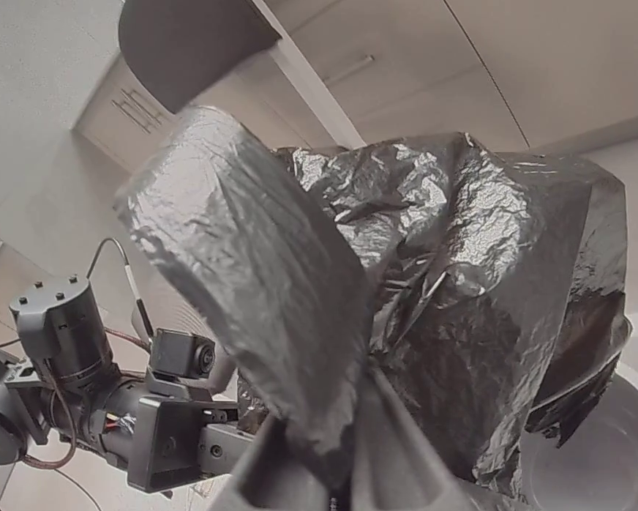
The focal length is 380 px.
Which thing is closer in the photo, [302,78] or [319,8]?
[302,78]

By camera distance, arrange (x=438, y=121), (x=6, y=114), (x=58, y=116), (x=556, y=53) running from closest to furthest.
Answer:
1. (x=556, y=53)
2. (x=438, y=121)
3. (x=6, y=114)
4. (x=58, y=116)

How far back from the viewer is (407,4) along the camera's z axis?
48.9 cm

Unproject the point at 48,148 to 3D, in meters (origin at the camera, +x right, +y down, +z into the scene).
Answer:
(-0.931, -0.317, 1.093)

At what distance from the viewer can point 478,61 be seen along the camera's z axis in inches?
21.24

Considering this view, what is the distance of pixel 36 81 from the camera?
1044mm

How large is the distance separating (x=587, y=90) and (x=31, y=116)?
155.9 cm

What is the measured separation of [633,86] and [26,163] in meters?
1.609

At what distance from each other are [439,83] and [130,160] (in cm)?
107.5

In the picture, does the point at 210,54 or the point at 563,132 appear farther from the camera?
the point at 563,132

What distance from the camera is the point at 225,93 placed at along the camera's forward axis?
0.787m

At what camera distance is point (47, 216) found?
109.9cm

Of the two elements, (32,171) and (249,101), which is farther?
(32,171)

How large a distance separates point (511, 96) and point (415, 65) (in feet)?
0.603

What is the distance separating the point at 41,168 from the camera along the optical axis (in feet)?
3.538

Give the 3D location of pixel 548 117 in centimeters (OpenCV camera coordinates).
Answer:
(42.3, -23.4, 59.0)

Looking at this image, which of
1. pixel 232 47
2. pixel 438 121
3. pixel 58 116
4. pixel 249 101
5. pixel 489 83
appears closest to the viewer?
pixel 232 47

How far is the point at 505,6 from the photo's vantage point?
1.444 feet

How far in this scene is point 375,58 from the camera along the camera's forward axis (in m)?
0.598

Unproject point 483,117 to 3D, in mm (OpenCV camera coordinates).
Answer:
(314, -249, 640)

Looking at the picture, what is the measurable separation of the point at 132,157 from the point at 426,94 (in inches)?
39.79

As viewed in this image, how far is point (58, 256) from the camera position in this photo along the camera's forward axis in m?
1.120

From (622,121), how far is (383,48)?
1.524ft
